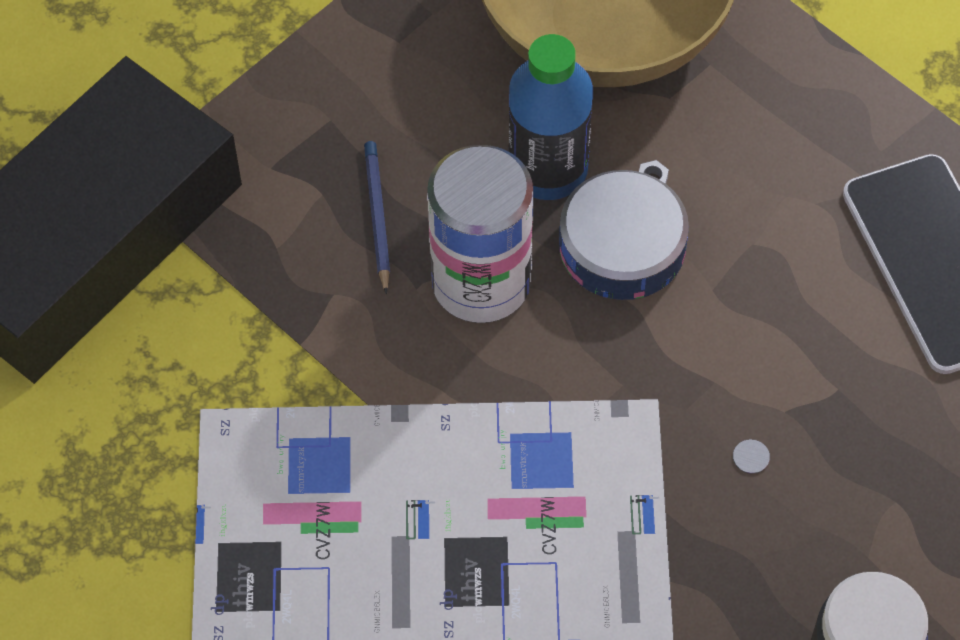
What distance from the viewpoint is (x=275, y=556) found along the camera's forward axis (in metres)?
1.542

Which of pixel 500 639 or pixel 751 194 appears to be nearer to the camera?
pixel 500 639

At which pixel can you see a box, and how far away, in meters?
[101, 208], 1.591 meters

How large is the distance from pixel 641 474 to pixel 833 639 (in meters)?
0.223

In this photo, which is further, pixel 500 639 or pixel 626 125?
pixel 626 125

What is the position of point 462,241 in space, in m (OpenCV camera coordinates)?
(-0.011, -0.049, 1.528)

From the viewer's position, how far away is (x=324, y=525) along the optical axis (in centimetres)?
155.2

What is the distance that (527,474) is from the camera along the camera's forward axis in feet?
5.145

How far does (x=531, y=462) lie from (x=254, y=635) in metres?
0.209

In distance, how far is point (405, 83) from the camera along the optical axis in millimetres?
1714

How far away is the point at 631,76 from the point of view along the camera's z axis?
1.646m

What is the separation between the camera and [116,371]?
160.8 cm

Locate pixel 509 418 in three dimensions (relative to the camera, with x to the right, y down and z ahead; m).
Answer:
(0.019, 0.064, 1.588)

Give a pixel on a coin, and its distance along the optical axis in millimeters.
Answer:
(751, 456), 1571 millimeters

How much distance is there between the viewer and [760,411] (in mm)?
1589

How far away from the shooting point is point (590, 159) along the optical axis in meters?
1.683

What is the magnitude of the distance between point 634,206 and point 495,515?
23.0 centimetres

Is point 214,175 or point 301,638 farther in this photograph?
point 214,175

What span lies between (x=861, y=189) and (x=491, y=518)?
1.137 ft
